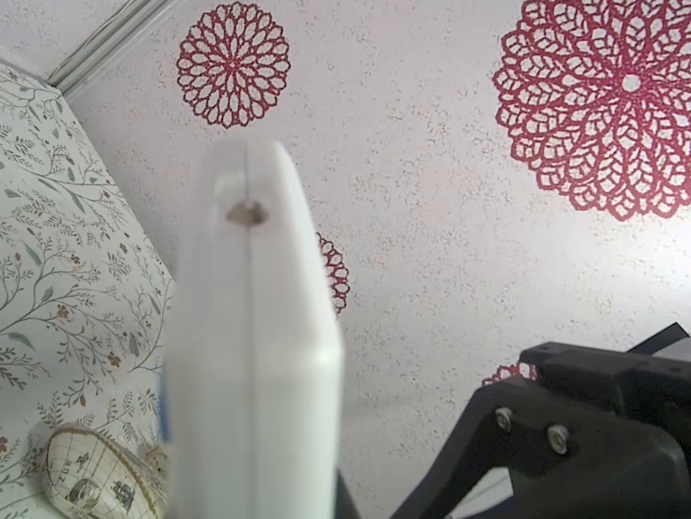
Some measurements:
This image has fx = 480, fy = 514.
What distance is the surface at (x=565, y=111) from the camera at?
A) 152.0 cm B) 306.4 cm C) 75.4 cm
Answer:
C
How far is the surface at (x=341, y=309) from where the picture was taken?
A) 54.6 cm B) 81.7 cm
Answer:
B
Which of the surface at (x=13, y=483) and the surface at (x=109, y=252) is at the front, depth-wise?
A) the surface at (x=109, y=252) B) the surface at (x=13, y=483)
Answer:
B
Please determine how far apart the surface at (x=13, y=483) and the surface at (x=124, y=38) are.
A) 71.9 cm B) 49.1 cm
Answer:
A
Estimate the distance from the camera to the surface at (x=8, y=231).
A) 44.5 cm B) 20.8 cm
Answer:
A
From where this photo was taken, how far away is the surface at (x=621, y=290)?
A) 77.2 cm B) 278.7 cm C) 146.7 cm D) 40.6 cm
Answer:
A
